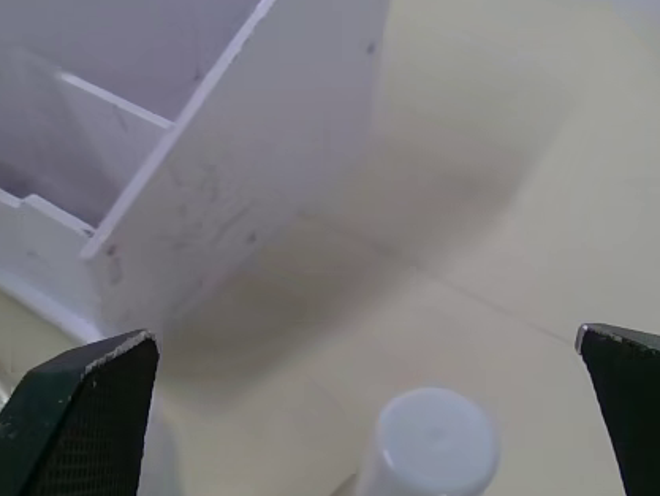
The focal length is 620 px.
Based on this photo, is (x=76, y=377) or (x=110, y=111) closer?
(x=76, y=377)

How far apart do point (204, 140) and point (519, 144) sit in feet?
0.766

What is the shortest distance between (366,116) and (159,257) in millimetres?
158

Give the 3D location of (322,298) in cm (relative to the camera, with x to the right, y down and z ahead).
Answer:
(-0.3, 2.4, 28.6)

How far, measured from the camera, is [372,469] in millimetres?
121

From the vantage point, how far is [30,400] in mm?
67

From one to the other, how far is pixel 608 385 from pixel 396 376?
168mm

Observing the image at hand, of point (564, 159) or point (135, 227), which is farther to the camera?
point (564, 159)

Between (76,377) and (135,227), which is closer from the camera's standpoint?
(76,377)

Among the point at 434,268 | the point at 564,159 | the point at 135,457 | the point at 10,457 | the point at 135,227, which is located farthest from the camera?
the point at 564,159

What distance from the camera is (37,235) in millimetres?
225

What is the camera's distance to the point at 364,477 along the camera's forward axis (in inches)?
4.99

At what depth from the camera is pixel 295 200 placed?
31.1 cm

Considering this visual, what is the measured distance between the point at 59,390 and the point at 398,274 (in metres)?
0.243

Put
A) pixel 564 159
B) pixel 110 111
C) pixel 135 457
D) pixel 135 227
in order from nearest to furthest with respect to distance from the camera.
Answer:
pixel 135 457, pixel 135 227, pixel 110 111, pixel 564 159

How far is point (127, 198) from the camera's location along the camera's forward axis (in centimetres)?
20.1

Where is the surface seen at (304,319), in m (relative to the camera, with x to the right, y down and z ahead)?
(-0.011, 0.032, 0.277)

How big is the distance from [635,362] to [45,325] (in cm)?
23.9

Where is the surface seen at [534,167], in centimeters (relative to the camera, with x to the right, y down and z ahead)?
(12.1, -4.7, 37.4)

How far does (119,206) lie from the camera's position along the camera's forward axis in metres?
0.200

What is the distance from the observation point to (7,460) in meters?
0.059

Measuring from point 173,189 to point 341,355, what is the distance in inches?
3.96

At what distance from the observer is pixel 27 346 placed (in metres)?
0.251
